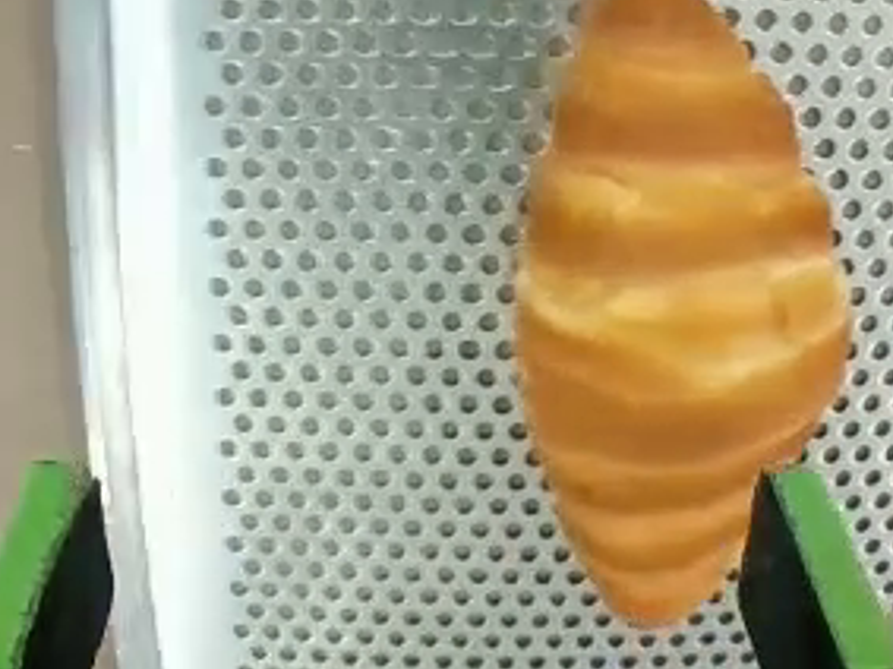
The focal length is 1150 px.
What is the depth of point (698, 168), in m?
0.206
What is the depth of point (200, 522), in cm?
27.2
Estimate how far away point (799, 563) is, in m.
0.112
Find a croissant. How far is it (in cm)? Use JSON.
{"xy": [680, 288], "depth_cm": 20.5}
